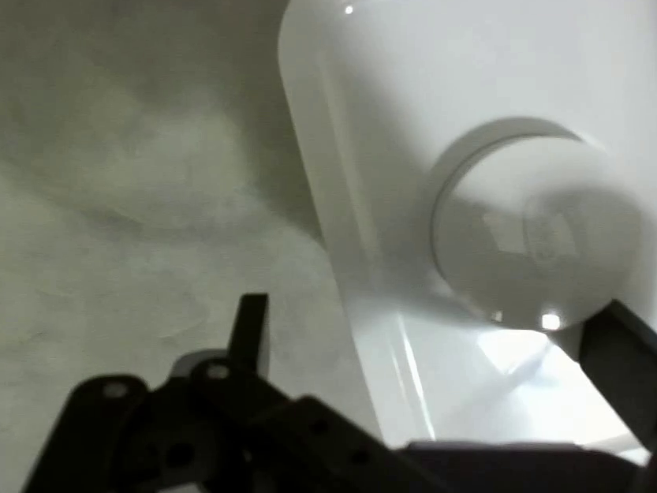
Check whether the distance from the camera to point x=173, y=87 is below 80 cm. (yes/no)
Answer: yes
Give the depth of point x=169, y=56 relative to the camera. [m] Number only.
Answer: 0.306
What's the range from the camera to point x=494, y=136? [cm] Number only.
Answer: 15.1
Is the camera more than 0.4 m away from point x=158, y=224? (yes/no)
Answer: no
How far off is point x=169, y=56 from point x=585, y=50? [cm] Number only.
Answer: 22.3
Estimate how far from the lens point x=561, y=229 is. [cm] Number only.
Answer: 15.1
